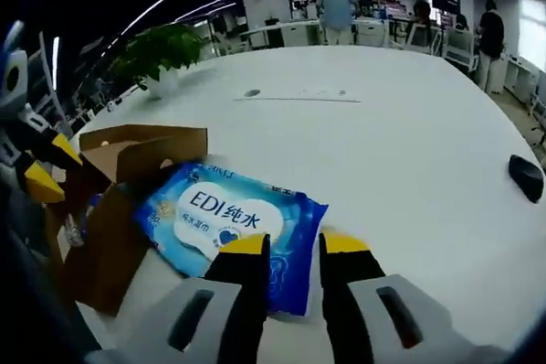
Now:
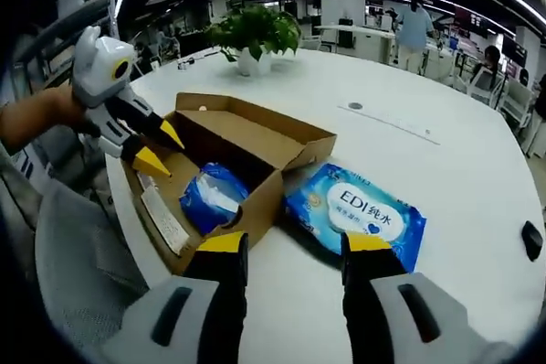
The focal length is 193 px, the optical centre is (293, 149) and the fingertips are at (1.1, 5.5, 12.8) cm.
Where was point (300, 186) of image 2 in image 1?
[150, 196]
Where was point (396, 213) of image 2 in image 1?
[272, 208]
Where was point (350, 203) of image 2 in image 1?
[200, 207]
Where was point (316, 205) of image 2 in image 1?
[167, 216]
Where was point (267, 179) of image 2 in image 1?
[102, 196]
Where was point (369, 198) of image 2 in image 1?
[230, 194]
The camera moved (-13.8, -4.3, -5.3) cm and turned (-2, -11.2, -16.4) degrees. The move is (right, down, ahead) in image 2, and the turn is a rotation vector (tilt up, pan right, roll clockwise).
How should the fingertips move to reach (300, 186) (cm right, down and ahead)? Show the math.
In image 1: (150, 196)
Lens distortion: too large to triangulate
Depth by eye ≈ 24.5 cm
Right of the camera ≈ 1.0 cm
Down from the camera ≈ 4.8 cm
From the fingertips = (right, down, depth) − fingertips = (1.0, 4.8, 24.5) − (1.1, 5.5, 12.8) = (-0.1, -0.7, 11.7) cm
Between the fingers? no
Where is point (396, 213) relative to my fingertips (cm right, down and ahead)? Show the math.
In image 1: (272, 208)
Lens distortion: too large to triangulate
Depth by eye ≈ 22.0 cm
Right of the camera ≈ 13.8 cm
Down from the camera ≈ 8.6 cm
From the fingertips = (right, down, depth) − fingertips = (13.8, 8.6, 22.0) − (1.1, 5.5, 12.8) = (12.7, 3.1, 9.2) cm
Between the fingers? no
